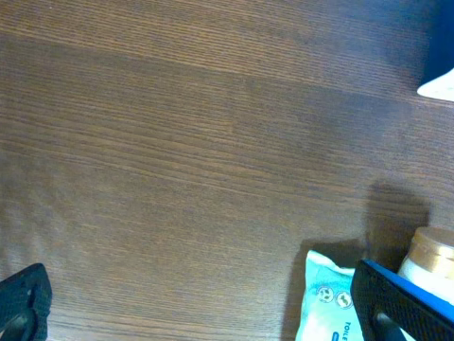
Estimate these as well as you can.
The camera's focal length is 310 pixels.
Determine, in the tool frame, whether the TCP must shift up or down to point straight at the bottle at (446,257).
You'd move down.
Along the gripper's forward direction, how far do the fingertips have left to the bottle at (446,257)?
0.116 metres in the pointing direction.
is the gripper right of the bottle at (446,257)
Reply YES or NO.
NO.
